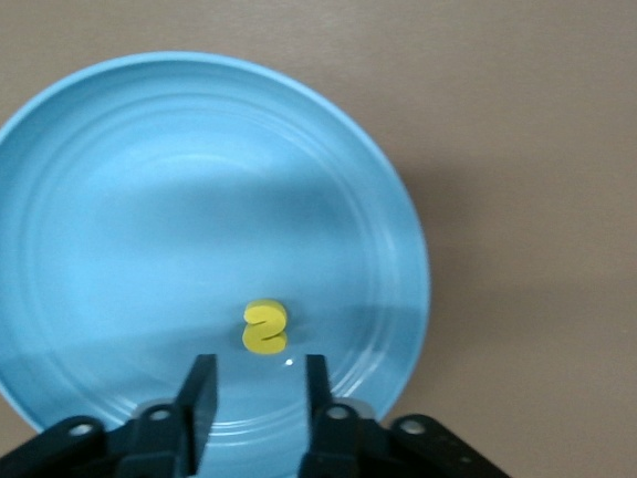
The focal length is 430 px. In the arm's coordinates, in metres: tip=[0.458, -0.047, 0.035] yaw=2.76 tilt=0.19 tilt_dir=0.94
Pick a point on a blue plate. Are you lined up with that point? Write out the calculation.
Blue plate: at (168, 189)
Where the gripper would land: (266, 339)
Offset right in the picture ≈ -0.042 m
Offset up in the picture ≈ 0.066 m
Picture right, in the arm's axes = (cos(yaw), sin(yaw)) = (cos(2.76), sin(2.76)) = (-0.928, 0.372)
Picture up, in the arm's axes = (-sin(yaw), cos(yaw)) = (-0.372, -0.928)
Move = offset right × picture right + offset up × picture up = -0.042 × (-0.928, 0.372) + 0.066 × (-0.372, -0.928) = (0.014, -0.077) m
Target = tip + move = (0.458, -0.047) + (0.014, -0.077) = (0.472, -0.124) m
Distance to move = √(0.014² + (-0.077)²) = 0.078 m
Lined up (within 0.02 m)? 0.078 ≥ 0.02, so no
